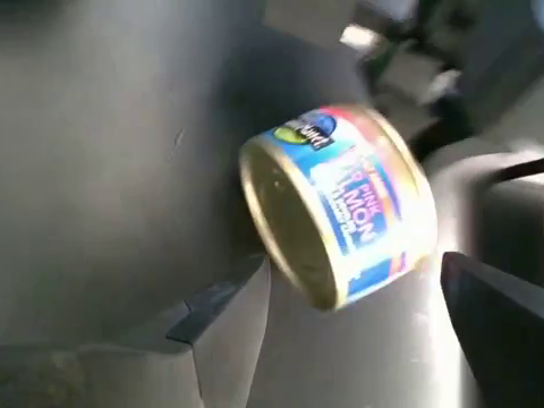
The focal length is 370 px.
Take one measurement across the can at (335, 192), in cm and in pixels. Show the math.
True size ~ 7.0 cm
Edges: (301, 116), (379, 288)
Size in pixels = sqrt((379 - 301)**2 + (288 - 116)**2) = 189 px
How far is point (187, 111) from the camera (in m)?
0.18
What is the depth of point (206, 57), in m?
0.19
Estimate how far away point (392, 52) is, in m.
0.15
